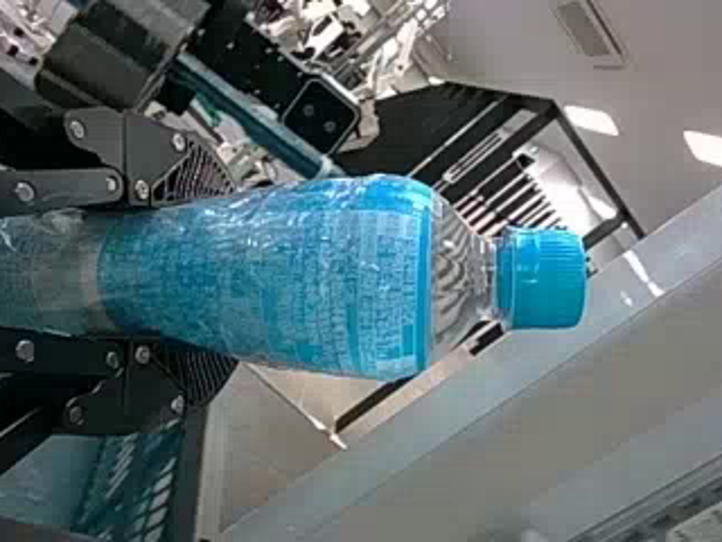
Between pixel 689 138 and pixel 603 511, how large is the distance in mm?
4063

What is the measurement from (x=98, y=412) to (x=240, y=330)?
0.130 ft

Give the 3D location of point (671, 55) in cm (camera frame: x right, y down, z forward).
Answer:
(204.3, -142.3, 306.4)

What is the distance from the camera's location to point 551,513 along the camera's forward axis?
7.99 inches

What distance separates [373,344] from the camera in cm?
11.3

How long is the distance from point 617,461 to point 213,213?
0.181 m

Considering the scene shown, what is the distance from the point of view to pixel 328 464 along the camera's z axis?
24.2 cm

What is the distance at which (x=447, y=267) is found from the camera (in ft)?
0.391

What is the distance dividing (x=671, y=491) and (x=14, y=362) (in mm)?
233

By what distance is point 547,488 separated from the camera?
0.198 metres

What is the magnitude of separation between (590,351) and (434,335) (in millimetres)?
91

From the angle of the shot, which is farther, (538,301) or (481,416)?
(481,416)

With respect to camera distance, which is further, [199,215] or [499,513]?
[499,513]

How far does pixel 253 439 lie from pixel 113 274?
1.029m

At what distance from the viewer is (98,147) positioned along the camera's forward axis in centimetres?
12.5

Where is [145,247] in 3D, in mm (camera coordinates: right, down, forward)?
(-58, -6, 137)

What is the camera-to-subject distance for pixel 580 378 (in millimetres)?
180

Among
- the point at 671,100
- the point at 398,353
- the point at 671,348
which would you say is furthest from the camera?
the point at 671,100

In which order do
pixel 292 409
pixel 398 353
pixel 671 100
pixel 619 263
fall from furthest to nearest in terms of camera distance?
pixel 671 100 → pixel 292 409 → pixel 619 263 → pixel 398 353

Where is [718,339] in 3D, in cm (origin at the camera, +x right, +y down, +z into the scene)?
(13.1, 2.5, 17.0)

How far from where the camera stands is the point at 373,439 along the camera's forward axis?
231 millimetres

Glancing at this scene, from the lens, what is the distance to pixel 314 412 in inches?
45.81

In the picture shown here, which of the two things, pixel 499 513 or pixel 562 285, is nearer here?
pixel 562 285
